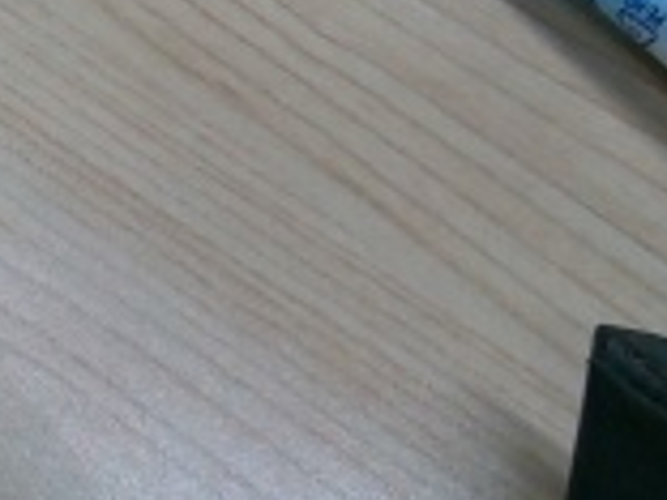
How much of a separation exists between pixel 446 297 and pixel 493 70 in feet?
0.134

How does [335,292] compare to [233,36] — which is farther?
[233,36]

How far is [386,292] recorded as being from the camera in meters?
0.121

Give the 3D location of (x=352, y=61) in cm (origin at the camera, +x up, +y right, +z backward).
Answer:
(2.8, 0.2, -14.3)

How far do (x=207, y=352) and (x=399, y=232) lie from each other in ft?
0.103

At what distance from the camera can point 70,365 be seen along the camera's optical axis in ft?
0.355

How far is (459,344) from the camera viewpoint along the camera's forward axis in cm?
11.9

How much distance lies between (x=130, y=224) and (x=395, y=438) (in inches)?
1.71

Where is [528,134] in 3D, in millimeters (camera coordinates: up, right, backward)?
(16, 26, -140)

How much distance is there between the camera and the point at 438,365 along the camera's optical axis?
4.59 inches

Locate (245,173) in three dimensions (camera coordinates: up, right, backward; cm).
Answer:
(1.0, -1.2, -12.8)

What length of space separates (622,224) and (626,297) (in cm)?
1.1

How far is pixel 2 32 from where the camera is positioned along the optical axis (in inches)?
5.38

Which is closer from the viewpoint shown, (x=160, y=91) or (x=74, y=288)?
(x=74, y=288)

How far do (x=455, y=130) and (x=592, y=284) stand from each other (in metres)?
0.029

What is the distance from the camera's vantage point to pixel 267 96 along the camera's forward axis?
0.137 m

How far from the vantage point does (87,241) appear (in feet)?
0.388

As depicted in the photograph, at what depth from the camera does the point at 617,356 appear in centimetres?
8.8

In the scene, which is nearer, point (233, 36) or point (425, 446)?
point (425, 446)

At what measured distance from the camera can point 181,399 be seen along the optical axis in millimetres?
108

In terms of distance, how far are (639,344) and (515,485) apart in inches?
1.14
